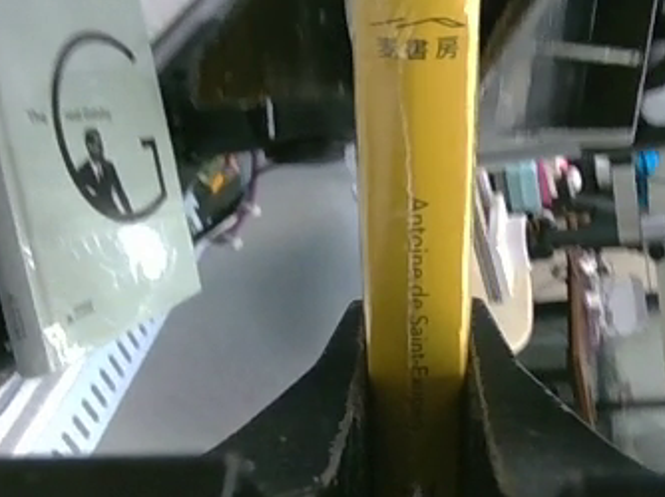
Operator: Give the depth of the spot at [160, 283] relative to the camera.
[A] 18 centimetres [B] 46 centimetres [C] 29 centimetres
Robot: [B] 46 centimetres
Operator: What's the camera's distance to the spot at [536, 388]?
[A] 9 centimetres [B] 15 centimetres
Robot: [A] 9 centimetres
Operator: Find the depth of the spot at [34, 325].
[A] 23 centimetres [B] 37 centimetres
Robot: [B] 37 centimetres
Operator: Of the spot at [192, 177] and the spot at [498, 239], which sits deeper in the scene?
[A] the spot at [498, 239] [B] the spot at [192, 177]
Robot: [A] the spot at [498, 239]
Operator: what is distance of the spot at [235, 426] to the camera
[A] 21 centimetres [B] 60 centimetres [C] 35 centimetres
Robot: [B] 60 centimetres
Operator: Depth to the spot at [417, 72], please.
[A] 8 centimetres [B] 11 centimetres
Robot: [A] 8 centimetres
